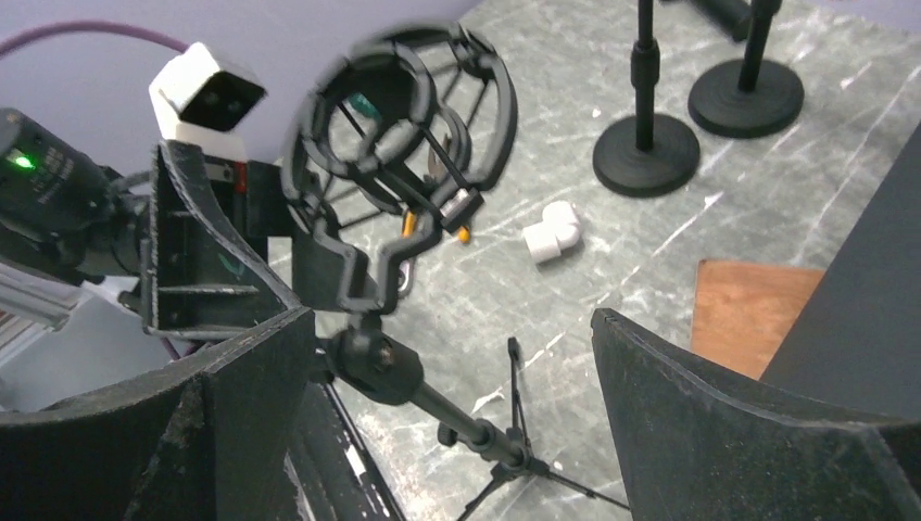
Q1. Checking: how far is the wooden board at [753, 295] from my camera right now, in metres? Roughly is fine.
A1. 0.40 metres

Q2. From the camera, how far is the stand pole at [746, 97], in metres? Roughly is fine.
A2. 0.49 metres

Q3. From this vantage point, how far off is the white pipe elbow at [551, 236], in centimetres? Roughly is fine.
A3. 47 centimetres

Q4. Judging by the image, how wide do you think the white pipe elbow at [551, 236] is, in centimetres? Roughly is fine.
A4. 4 centimetres

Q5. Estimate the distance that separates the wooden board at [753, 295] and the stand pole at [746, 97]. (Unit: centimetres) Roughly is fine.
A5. 23 centimetres

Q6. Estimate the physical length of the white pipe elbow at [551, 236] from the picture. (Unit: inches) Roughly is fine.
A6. 2 inches

